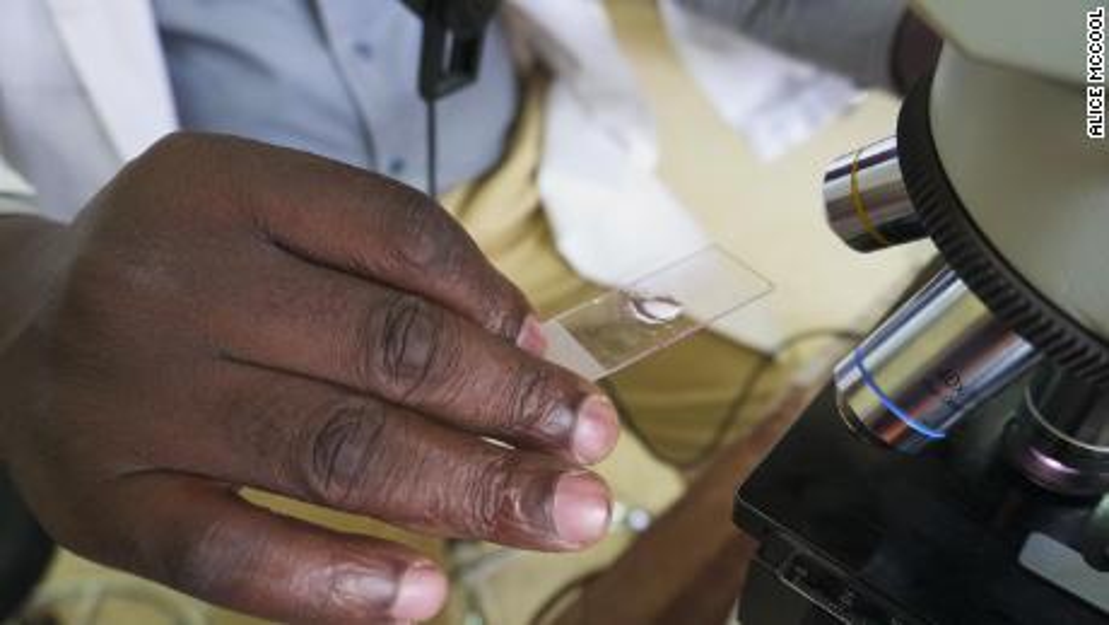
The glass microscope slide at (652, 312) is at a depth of 0.352m.
